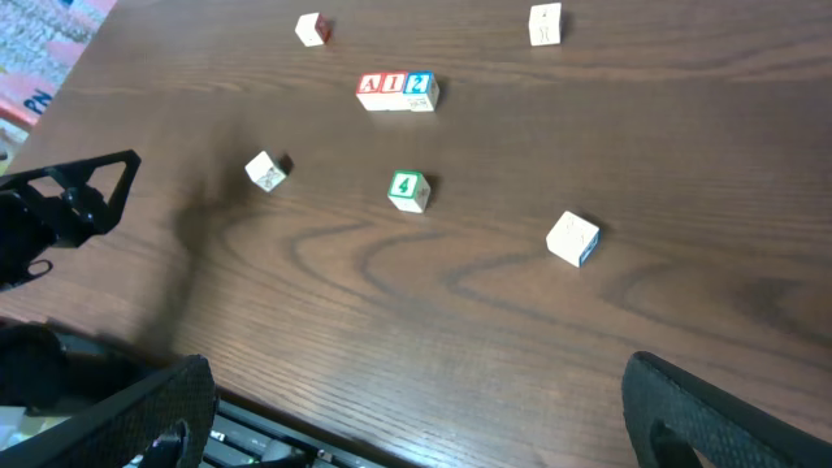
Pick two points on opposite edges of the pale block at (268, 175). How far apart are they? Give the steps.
Physical size ≈ 3.9 cm
Endpoints: (253, 160), (277, 184)
Apparent size = sqrt((277 - 253)^2 + (184 - 160)^2) = 34 px
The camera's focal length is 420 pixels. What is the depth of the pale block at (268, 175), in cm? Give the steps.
Distance = focal length * physical size / apparent size = 420 * 3.9 / 34 = 48.2 cm
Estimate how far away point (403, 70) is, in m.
0.517
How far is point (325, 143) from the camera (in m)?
0.516
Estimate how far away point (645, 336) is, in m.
0.319
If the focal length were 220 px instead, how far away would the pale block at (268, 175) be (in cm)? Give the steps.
Distance = focal length * physical size / apparent size = 220 * 3.9 / 34 = 25.2 cm
